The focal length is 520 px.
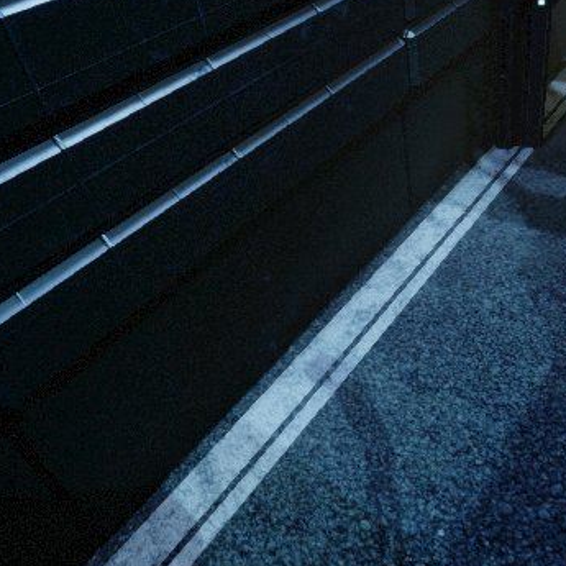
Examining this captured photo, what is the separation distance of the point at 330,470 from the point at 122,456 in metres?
2.12

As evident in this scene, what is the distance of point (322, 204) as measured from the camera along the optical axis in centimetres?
656

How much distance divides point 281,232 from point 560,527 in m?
3.78

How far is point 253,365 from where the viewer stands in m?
6.66

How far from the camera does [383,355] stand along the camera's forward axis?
22.3ft

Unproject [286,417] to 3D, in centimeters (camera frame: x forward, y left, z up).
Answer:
(644, -3, -147)

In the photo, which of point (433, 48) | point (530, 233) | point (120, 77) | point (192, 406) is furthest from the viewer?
point (530, 233)

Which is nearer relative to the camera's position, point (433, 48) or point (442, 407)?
point (442, 407)

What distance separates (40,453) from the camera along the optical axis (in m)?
4.79

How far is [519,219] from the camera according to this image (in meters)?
8.07

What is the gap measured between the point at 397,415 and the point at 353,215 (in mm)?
2583

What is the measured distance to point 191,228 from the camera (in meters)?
4.81

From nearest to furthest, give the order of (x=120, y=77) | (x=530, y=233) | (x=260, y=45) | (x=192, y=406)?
1. (x=120, y=77)
2. (x=260, y=45)
3. (x=192, y=406)
4. (x=530, y=233)

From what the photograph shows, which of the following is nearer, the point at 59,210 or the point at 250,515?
the point at 59,210

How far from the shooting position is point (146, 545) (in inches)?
226

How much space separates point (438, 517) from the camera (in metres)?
5.38

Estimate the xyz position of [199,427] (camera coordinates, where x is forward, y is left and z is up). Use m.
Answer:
(6.30, 0.95, -1.55)

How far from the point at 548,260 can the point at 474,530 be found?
3819 millimetres

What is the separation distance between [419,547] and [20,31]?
17.4ft

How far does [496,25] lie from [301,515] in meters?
8.09

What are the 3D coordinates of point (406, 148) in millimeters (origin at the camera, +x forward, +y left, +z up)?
(7705, -1849, 2060)

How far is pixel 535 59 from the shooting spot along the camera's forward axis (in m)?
8.24

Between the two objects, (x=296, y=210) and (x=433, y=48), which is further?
(x=433, y=48)
